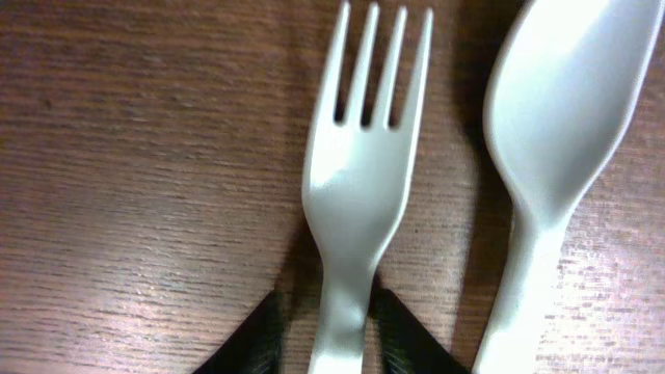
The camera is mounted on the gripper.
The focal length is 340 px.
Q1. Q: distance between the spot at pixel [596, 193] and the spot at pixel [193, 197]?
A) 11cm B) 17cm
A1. A

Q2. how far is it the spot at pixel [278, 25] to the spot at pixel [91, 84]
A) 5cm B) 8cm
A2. A

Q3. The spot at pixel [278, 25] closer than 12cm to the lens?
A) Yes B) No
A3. A

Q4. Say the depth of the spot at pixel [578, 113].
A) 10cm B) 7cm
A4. B

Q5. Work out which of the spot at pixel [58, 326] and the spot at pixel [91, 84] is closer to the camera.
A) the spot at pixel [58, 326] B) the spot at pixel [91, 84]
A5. B

